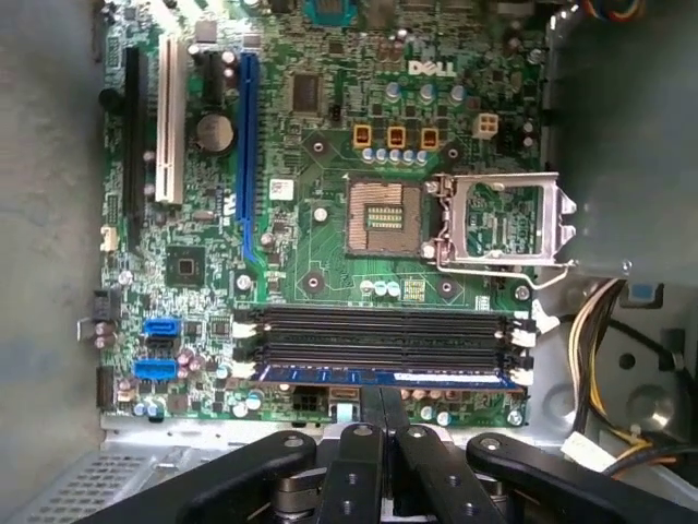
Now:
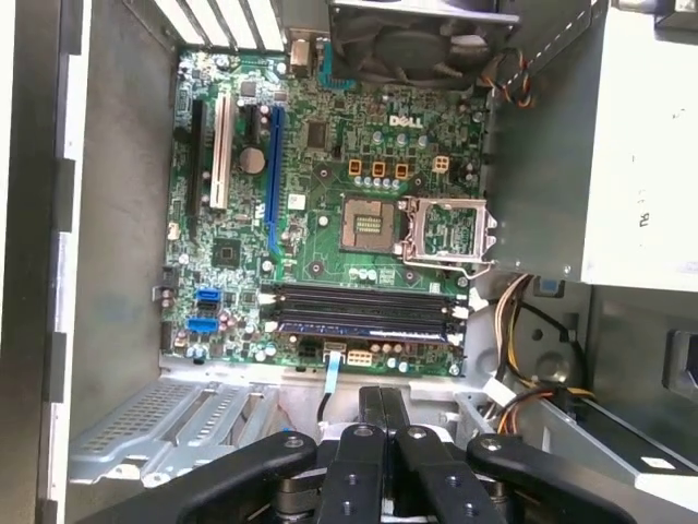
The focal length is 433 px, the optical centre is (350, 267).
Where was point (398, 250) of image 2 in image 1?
[429, 252]
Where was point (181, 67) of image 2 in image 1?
[108, 3]
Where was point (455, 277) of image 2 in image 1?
[512, 287]
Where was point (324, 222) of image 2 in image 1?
[322, 216]
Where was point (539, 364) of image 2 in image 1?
[630, 401]
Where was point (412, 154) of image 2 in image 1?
[443, 115]
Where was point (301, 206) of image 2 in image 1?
[288, 196]
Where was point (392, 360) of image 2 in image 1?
[426, 409]
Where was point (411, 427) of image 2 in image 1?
on the gripper
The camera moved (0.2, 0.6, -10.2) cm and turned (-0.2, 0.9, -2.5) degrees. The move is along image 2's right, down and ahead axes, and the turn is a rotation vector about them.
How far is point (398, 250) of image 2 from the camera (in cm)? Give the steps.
Match in image 1: (429, 252)
Lens distortion: small
Corrected for the turn = (429, 252) rotated by (0.2, -0.9, 2.5) degrees = (423, 254)
Disparity in x = 423 - 398 = 25 px
Pixels from centre = 423 - 350 = 73 px
Depth = (focal length * move right - pixels from centre * move ahead) / disparity = (433 * 0.2 - 73 * (-10.2)) / 25 = (86.6 - (-744.6)) / 25 = 831.2 / 25 = 33.2 cm
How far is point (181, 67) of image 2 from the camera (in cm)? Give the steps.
Match in image 1: (108, 3)
Lens distortion: small
Corrected for the turn = (108, 3) rotated by (0.2, -0.9, 2.5) degrees = (110, -12)
Disparity in y = -12 - 67 = -79 px
Pixels from centre = -12 - 267 = -279 px
Depth = (focal length * move down - pixels from centre * move ahead) / disparity = (433 * 0.6 - (-279) * (-10.2)) / (-79) = (259.8 - 2845.8) / (-79) = -2586 / (-79) = 32.7 cm
